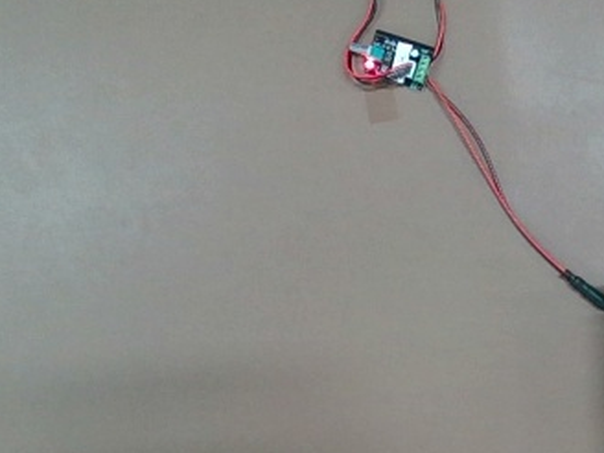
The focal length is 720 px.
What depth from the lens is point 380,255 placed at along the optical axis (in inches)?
23.10

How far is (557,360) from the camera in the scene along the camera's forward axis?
1.833 feet

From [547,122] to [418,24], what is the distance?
0.422ft

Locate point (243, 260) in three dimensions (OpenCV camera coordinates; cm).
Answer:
(-4.6, 2.9, 60.8)

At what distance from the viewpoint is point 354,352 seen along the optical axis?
591 mm

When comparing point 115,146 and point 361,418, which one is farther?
point 115,146

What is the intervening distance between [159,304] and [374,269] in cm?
18.5

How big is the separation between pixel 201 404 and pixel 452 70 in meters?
0.346

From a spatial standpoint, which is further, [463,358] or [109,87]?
[109,87]

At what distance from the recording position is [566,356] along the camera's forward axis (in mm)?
557

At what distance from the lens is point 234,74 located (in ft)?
1.998

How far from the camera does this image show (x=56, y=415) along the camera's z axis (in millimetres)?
641

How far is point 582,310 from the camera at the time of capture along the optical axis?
0.554m

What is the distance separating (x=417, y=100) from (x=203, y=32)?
181 mm

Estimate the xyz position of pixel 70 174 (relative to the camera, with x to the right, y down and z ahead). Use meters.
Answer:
(-0.188, -0.041, 0.636)

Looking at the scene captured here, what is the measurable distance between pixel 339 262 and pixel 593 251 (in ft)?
0.683

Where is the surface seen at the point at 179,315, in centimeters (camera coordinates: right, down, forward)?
(-10.1, 7.6, 61.9)

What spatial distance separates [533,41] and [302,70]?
0.608ft

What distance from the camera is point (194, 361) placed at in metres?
0.617

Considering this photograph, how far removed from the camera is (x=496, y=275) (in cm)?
56.8

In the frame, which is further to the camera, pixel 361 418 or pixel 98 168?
pixel 98 168
